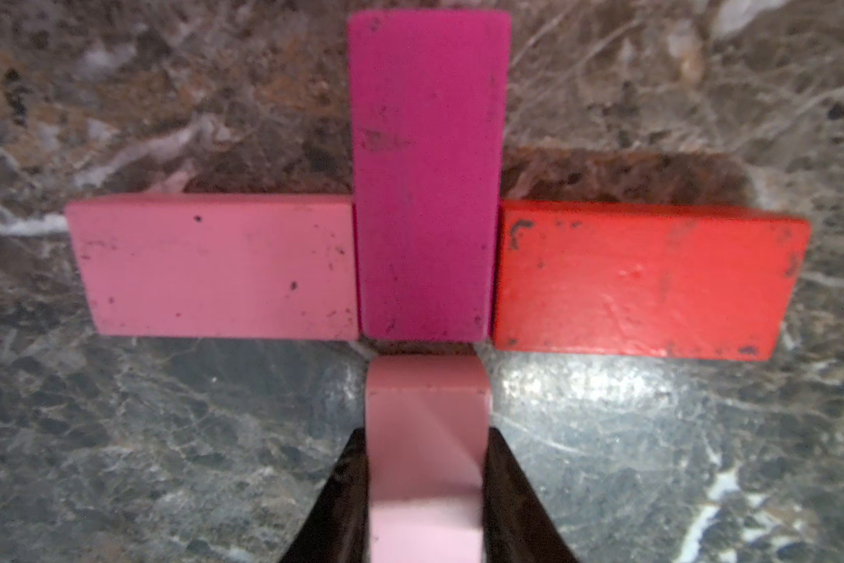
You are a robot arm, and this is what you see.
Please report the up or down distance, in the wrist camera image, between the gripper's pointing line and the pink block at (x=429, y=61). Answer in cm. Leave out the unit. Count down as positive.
-8.9

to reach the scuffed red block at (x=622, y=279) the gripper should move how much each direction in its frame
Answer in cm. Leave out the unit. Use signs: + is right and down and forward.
[4.1, -5.1, -0.1]

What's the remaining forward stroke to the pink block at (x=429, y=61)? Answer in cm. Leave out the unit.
0.6

